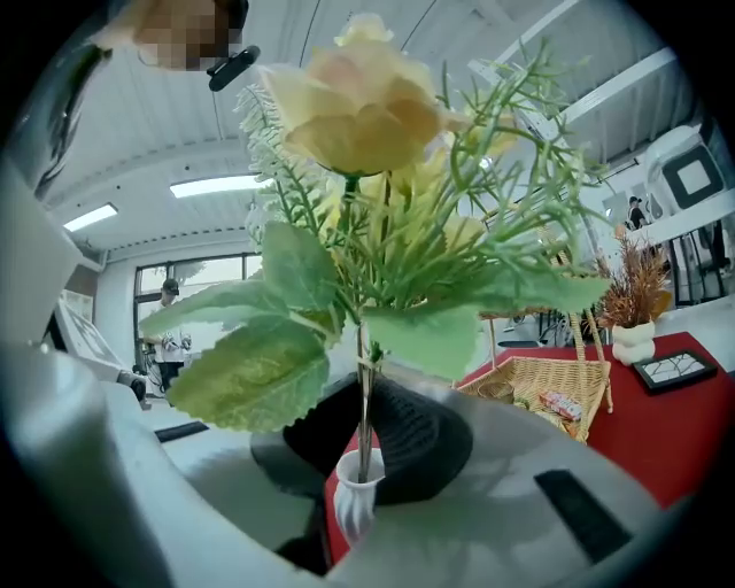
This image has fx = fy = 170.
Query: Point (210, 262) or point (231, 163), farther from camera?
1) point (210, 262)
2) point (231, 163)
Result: 1
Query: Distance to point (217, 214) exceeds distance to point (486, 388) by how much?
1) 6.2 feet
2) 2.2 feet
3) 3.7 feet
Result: 1
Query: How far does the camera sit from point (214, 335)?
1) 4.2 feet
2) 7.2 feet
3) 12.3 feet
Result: 2
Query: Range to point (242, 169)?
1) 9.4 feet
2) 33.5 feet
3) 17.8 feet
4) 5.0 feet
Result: 4
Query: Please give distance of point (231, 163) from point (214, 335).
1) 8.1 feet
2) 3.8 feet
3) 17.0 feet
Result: 1
